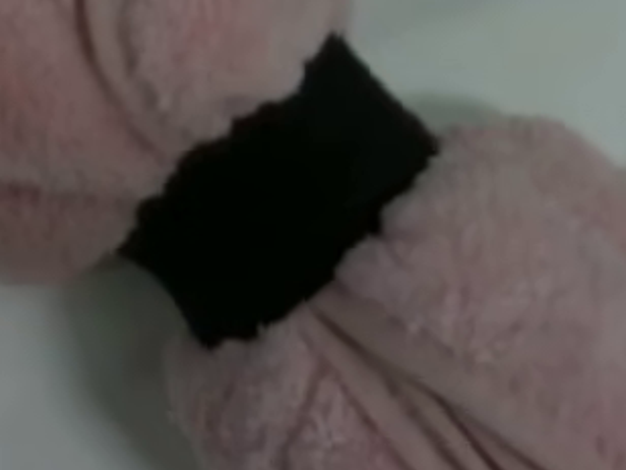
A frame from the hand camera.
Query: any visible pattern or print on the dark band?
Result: No, the band looks plain with no visible pattern or print.
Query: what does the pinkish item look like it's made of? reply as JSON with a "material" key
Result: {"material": "fabric"}
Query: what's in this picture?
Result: A close-up, slightly blurry view of a bunched pinkish cloth with a black band around its middle, on a pale surface.
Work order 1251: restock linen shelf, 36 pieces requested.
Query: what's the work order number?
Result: The work order number is 1251.
Query: How far does the camera sit from the point at 586,112 (mm)? Return JSON.
Result: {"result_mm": 263}
Query: What is the depth value of the point at 468,336 (mm)? Return JSON.
Result: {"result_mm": 170}
